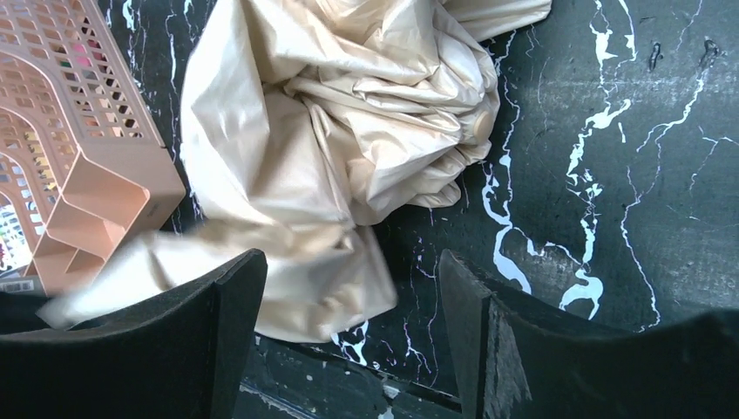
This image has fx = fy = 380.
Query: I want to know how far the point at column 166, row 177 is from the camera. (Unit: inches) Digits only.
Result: 16.9
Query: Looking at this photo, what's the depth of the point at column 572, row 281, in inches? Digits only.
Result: 9.0
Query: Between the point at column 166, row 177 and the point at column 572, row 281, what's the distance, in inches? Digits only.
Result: 16.4
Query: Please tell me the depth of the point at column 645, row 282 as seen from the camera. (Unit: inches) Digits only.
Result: 8.2
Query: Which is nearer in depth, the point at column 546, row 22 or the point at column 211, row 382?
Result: point at column 211, row 382
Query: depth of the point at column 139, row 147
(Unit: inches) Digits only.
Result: 16.9
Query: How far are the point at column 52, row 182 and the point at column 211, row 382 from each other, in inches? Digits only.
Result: 21.3
